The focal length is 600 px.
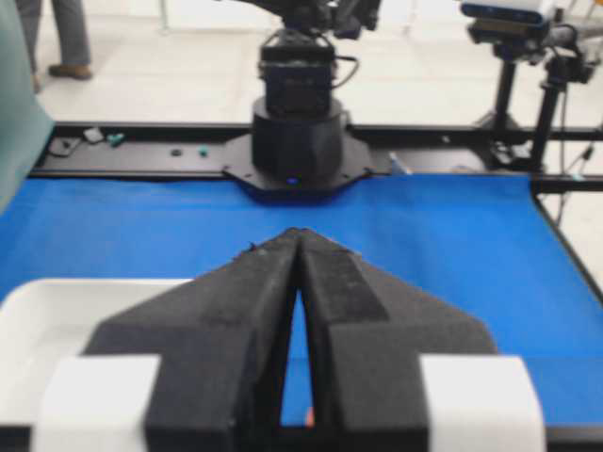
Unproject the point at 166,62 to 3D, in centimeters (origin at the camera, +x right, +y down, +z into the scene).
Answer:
(-77.8, -100.0, 374.9)

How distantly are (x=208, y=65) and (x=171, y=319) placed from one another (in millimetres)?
3811

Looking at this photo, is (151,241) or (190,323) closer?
(190,323)

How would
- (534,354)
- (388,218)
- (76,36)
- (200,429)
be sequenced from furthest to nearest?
(76,36) > (388,218) > (534,354) > (200,429)

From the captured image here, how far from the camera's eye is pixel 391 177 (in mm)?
811

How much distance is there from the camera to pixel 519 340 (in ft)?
1.824

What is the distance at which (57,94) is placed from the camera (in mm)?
3235

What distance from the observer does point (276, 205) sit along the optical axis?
74.6 cm

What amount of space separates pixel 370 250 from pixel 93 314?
0.303m

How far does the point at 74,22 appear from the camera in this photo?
3185 mm

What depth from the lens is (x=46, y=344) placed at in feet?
1.794

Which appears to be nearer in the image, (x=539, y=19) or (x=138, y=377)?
(x=138, y=377)

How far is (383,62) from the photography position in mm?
3886

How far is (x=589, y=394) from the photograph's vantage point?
0.498m

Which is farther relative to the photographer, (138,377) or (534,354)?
(534,354)

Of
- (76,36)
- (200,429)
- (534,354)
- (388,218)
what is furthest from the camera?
(76,36)

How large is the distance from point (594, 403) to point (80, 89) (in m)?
3.269

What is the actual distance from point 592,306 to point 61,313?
1.703ft

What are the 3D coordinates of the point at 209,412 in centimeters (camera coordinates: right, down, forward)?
(-0.9, 2.2, 7.0)

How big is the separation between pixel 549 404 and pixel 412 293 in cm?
44.8

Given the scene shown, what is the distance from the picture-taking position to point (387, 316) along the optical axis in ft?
0.296

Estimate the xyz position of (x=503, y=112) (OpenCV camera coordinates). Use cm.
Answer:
(31.8, -16.4, 89.5)

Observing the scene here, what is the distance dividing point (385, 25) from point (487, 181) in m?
4.030
